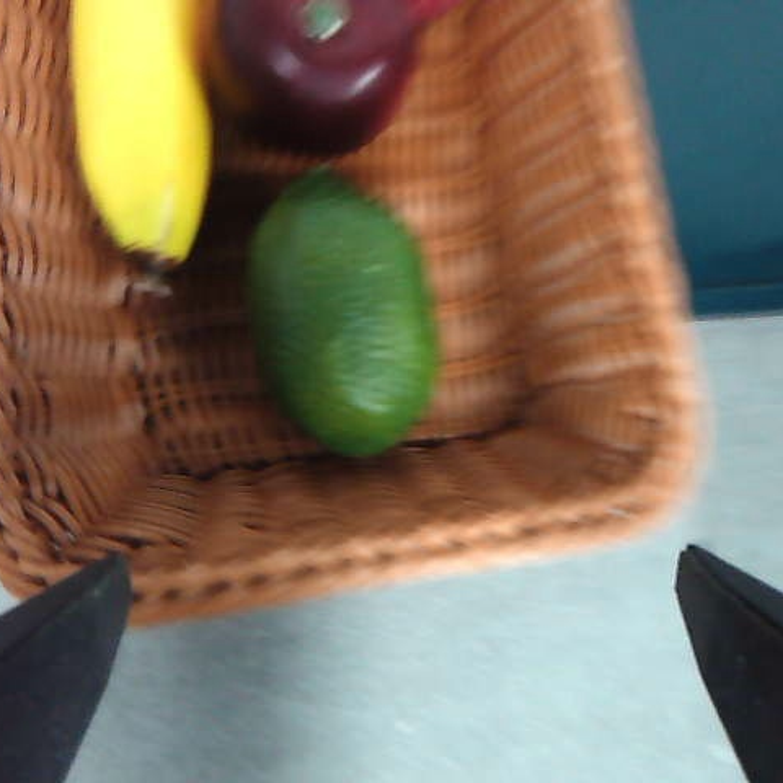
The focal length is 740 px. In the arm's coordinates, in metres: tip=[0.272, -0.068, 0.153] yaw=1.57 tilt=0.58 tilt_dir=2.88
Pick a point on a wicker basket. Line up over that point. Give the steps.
Wicker basket: at (573, 459)
Where the gripper would land: (366, 560)
Gap right in the picture ≈ 0.066 m
Gap up in the picture ≈ 0.029 m
Picture right, in the arm's axes = (cos(yaw), sin(yaw)) = (cos(1.57), sin(1.57)) = (0.001, 1.000)
Picture up, in the arm's axes = (-sin(yaw), cos(yaw)) = (-1.000, 0.001)
Move = gap right · picture right + gap up · picture up = 0.066 · (0.001, 1.000) + 0.029 · (-1.000, 0.001) = (-0.029, 0.066) m
Goal = tip + move = (0.272, -0.068) + (-0.029, 0.066) = (0.243, -0.002) m
Distance to move = √((-0.029)² + 0.066²) = 0.072 m
Lined up before the move (within 0.02 m)? 0.072 ≥ 0.02, so no
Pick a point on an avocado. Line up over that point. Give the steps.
Avocado: at (345, 315)
Where the gripper would land: (366, 560)
Gap right in the picture ≈ -0.007 m
Gap up in the picture ≈ 0.066 m
Picture right, in the arm's axes = (cos(yaw), sin(yaw)) = (cos(1.57), sin(1.57)) = (0.001, 1.000)
Picture up, in the arm's axes = (-sin(yaw), cos(yaw)) = (-1.000, 0.001)
Move = gap right · picture right + gap up · picture up = -0.007 · (0.001, 1.000) + 0.066 · (-1.000, 0.001) = (-0.066, -0.007) m
Goal = tip + move = (0.272, -0.068) + (-0.066, -0.007) = (0.206, -0.075) m
Distance to move = √((-0.066)² + (-0.007)²) = 0.066 m
Lined up before the move (within 0.02 m)? 0.066 ≥ 0.02, so no
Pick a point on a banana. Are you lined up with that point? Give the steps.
Banana: at (139, 119)
Where the gripper would land: (366, 560)
Gap right in the picture ≈ -0.065 m
Gap up in the picture ≈ 0.121 m
Picture right, in the arm's axes = (cos(yaw), sin(yaw)) = (cos(1.57), sin(1.57)) = (0.001, 1.000)
Picture up, in the arm's axes = (-sin(yaw), cos(yaw)) = (-1.000, 0.001)
Move = gap right · picture right + gap up · picture up = -0.065 · (0.001, 1.000) + 0.121 · (-1.000, 0.001) = (-0.121, -0.065) m
Goal = tip + move = (0.272, -0.068) + (-0.121, -0.065) = (0.151, -0.133) m
Distance to move = √((-0.121)² + (-0.065)²) = 0.137 m
Lined up (within 0.02 m)? 0.137 ≥ 0.02, so no
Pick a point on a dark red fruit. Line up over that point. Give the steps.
Dark red fruit: at (318, 67)
Where the gripper would land: (366, 560)
Gap right in the picture ≈ -0.015 m
Gap up in the picture ≈ 0.133 m
Picture right, in the arm's axes = (cos(yaw), sin(yaw)) = (cos(1.57), sin(1.57)) = (0.001, 1.000)
Picture up, in the arm's axes = (-sin(yaw), cos(yaw)) = (-1.000, 0.001)
Move = gap right · picture right + gap up · picture up = -0.015 · (0.001, 1.000) + 0.133 · (-1.000, 0.001) = (-0.133, -0.015) m
Goal = tip + move = (0.272, -0.068) + (-0.133, -0.015) = (0.139, -0.083) m
Distance to move = √((-0.133)² + (-0.015)²) = 0.134 m
Lined up before the move (within 0.02 m)? 0.134 ≥ 0.02, so no
